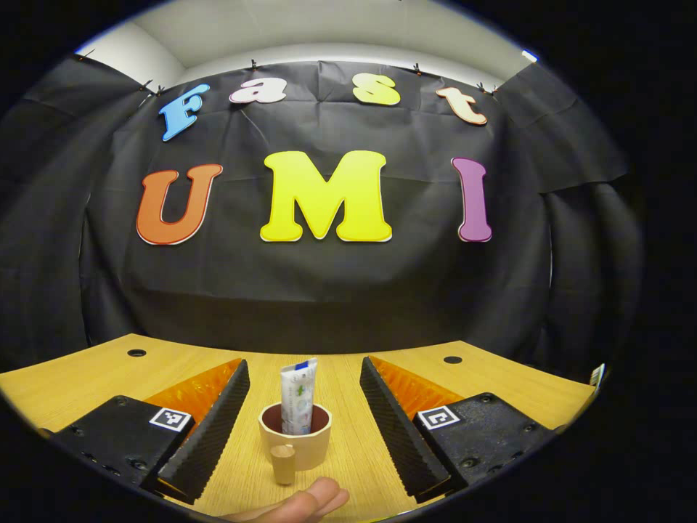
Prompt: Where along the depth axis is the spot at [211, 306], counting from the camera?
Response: About 0.505 m from the camera.

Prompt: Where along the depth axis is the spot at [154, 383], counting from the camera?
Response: About 0.256 m from the camera.

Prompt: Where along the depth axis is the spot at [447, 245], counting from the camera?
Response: About 0.619 m from the camera.

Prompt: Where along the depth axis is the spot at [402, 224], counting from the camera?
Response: About 0.601 m from the camera.

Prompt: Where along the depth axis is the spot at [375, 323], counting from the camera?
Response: About 0.586 m from the camera.

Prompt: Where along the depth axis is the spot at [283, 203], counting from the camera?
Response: About 0.561 m from the camera.

